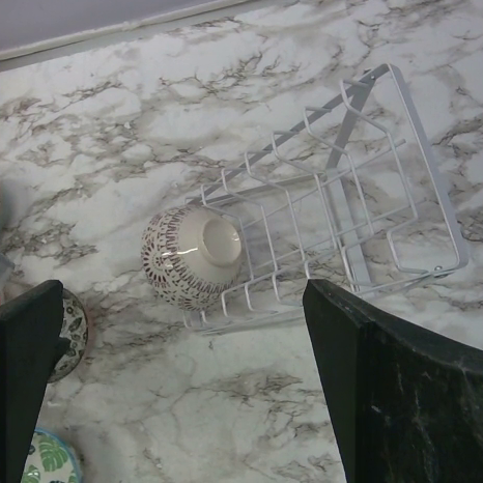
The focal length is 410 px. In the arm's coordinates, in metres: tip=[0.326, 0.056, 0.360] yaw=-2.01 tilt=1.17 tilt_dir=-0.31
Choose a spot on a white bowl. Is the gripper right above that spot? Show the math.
White bowl: at (192, 247)
Spot straight below the gripper: (280, 327)
Gap right in the image: about -0.063 m
Gap up in the image: about 0.069 m
Image right, in the arm's axes = (cos(yaw), sin(yaw)) = (cos(-2.01), sin(-2.01)) = (-0.425, -0.905)
Image up, in the arm's axes = (-sin(yaw), cos(yaw)) = (0.905, -0.425)
Move = gap right * image right + gap up * image up = -0.063 * (-0.425, -0.905) + 0.069 * (0.905, -0.425) = (0.089, 0.028) m
Goal = tip + move = (0.326, 0.056) + (0.089, 0.028) = (0.415, 0.084) m
Distance to move = sqrt(0.089^2 + 0.028^2) = 0.093 m
Lined up (within 0.02 m)? 0.093 >= 0.02, so no
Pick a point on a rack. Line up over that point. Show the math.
Rack: at (341, 202)
Spot straight below the gripper: (280, 327)
Gap right in the image: about 0.080 m
Gap up in the image: about 0.140 m
Image right, in the arm's axes = (cos(yaw), sin(yaw)) = (cos(-2.01), sin(-2.01)) = (-0.425, -0.905)
Image up, in the arm's axes = (-sin(yaw), cos(yaw)) = (0.905, -0.425)
Move = gap right * image right + gap up * image up = 0.080 * (-0.425, -0.905) + 0.140 * (0.905, -0.425) = (0.093, -0.132) m
Goal = tip + move = (0.326, 0.056) + (0.093, -0.132) = (0.419, -0.076) m
Distance to move = sqrt(0.093^2 + (-0.132)^2) = 0.161 m
Lined up to begin with (within 0.02 m)? 0.161 >= 0.02, so no
